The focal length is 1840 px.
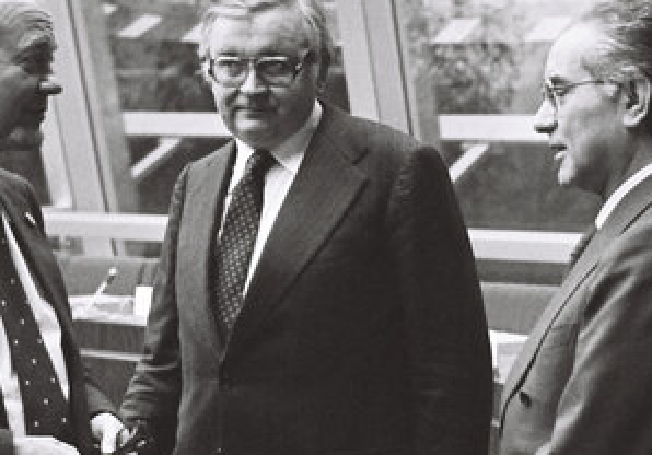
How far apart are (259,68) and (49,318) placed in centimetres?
50

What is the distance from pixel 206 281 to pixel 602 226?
29.7 inches

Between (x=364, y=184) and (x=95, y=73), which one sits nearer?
(x=364, y=184)

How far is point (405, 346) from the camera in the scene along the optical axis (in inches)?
114

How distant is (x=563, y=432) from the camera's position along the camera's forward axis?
7.66 ft

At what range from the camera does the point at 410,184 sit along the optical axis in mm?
2872

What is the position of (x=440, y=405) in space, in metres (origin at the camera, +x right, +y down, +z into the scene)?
(0.18, 0.27, 2.82)

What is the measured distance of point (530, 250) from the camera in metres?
7.41

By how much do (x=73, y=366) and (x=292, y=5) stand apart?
2.12 ft

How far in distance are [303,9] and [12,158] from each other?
6.71 meters

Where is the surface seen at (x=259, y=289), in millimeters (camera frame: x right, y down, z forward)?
(-104, 97, 2859)

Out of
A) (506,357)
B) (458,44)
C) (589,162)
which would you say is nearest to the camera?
(589,162)

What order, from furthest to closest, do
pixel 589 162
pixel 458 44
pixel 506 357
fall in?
pixel 458 44 → pixel 506 357 → pixel 589 162

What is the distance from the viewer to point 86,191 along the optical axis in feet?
30.1

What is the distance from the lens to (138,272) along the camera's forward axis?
7783mm

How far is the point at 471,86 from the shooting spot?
8113 mm

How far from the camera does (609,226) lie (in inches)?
96.0

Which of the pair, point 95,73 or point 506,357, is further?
point 95,73

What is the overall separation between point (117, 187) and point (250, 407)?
256 inches

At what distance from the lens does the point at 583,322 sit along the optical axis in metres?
2.39

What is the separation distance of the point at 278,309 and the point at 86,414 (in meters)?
0.34

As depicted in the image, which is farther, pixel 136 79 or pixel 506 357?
pixel 136 79

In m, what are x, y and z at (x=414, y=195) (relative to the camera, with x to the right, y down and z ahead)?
(0.14, -0.05, 2.87)
